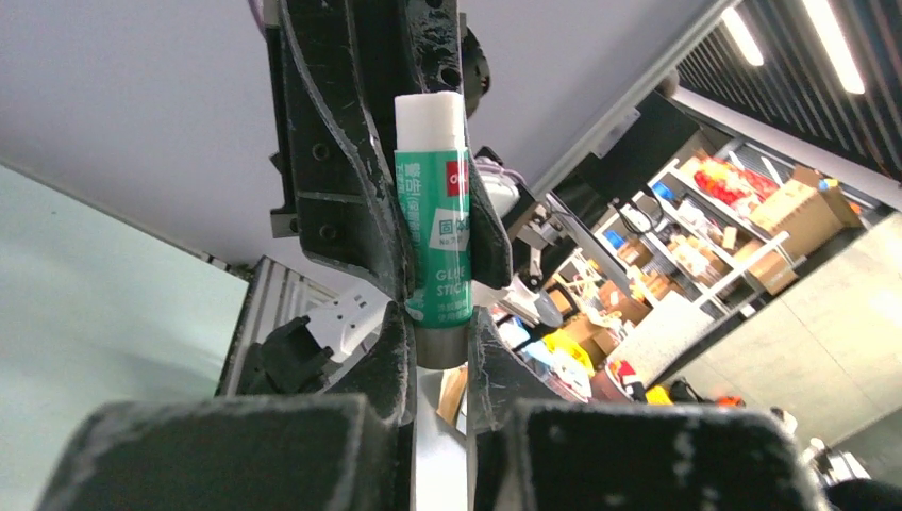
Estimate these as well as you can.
<question>From this photo, how wide is the white cap seen at 430,114? [millimetres]</question>
<answer>18 mm</answer>
